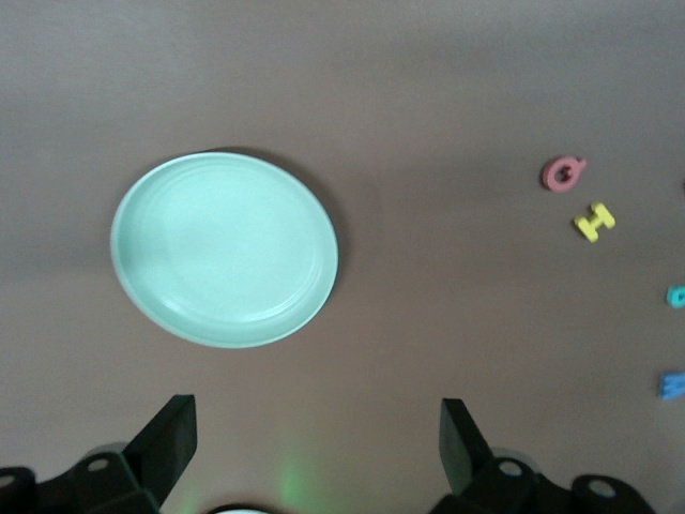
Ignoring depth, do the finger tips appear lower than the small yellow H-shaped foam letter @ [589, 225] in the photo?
yes
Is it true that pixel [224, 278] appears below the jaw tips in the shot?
no
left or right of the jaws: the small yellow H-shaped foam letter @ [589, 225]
right
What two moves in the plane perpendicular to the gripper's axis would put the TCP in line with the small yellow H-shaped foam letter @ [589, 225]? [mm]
right by 257 mm, then up by 76 mm
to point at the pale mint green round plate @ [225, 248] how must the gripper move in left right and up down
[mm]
left by 105 mm, then up by 54 mm
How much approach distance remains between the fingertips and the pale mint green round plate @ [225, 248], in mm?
237 mm
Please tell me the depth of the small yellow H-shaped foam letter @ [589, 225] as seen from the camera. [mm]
419 mm
